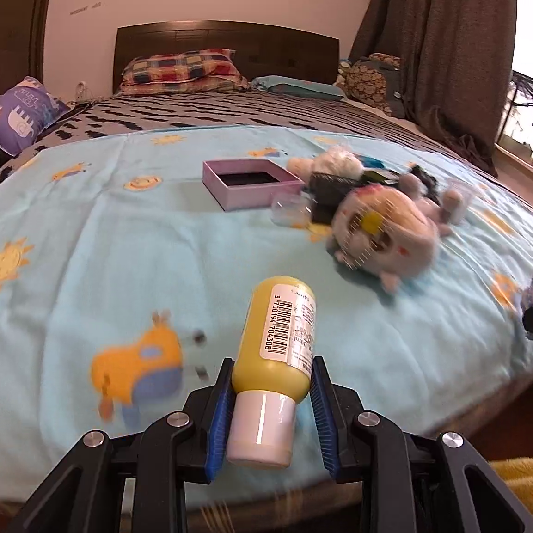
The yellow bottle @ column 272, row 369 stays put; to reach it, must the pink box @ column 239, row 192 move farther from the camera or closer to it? Closer
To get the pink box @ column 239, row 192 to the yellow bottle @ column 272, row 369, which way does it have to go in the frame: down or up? Down
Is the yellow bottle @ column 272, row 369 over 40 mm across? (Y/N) N
